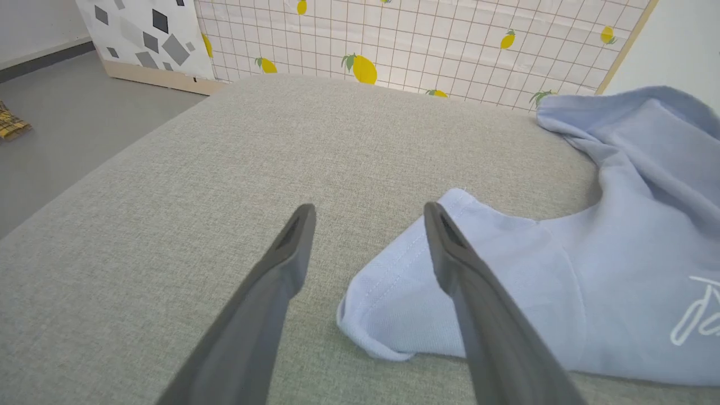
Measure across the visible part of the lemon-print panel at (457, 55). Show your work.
Physical size ≈ 123.1 cm
Opposite edges: (213, 55), (618, 55)
Size in pixels = 618 − 213 = 405 px
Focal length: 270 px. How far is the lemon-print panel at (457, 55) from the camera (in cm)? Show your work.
Distance = focal length × physical size / size in pixels = 270 × 123.1 / 405 = 82.1 cm
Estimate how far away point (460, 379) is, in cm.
13.1
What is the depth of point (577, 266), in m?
0.145
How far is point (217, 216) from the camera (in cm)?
19.2
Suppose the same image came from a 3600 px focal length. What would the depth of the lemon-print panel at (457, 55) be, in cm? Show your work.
Distance = focal length × physical size / size in pixels = 3600 × 123.1 / 405 = 1094.2 cm
